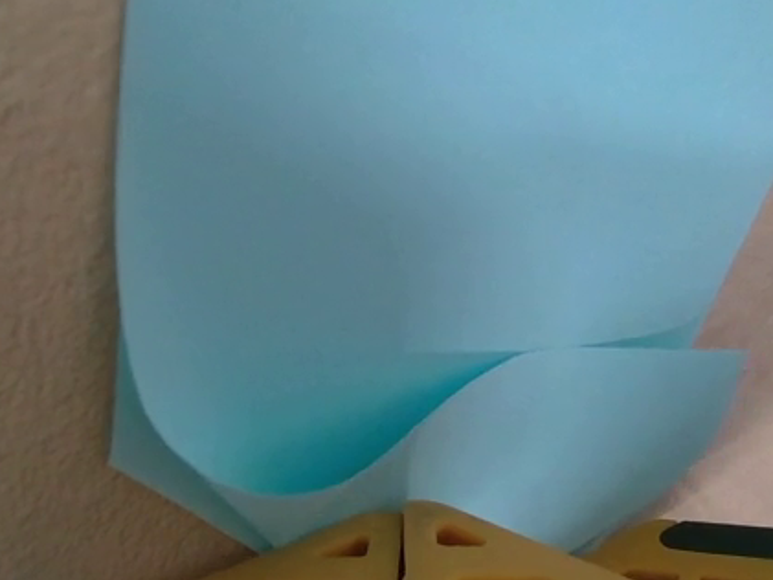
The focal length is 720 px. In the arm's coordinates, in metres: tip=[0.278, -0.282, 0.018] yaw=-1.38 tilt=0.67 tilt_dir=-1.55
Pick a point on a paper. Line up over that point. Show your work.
Paper: pixel (465, 100)
Where the gripper would land: (388, 525)
Gap right in the image ≈ 0.008 m
Gap up in the image ≈ 0.057 m
Image right, in the arm's axes = (cos(yaw), sin(yaw)) = (cos(-1.38), sin(-1.38)) = (0.190, -0.982)
Image up, in the arm's axes = (-sin(yaw), cos(yaw)) = (0.982, 0.190)
Move = gap right * image right + gap up * image up = 0.008 * (0.190, -0.982) + 0.057 * (0.982, 0.190) = (0.057, 0.003) m
Goal = tip + move = (0.278, -0.282) + (0.057, 0.003) = (0.335, -0.279) m
Length of the move = sqrt(0.057^2 + 0.003^2) = 0.057 m
Lined up before the move (within 0.02 m)? 0.057 >= 0.02, so no
